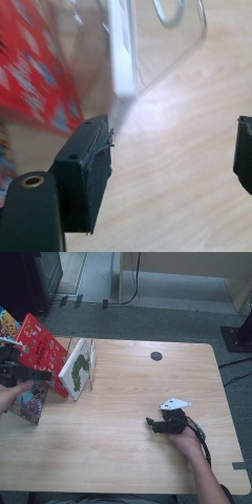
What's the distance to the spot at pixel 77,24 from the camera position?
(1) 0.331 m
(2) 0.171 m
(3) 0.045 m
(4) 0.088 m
(1)

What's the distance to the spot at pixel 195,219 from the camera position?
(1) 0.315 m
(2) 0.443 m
(1)

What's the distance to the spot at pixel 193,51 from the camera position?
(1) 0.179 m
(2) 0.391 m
(2)

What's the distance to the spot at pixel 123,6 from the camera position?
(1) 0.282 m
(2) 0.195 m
(2)

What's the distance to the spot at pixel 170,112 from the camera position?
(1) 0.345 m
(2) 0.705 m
(1)

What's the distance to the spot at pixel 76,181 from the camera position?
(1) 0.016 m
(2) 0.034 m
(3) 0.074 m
(3)

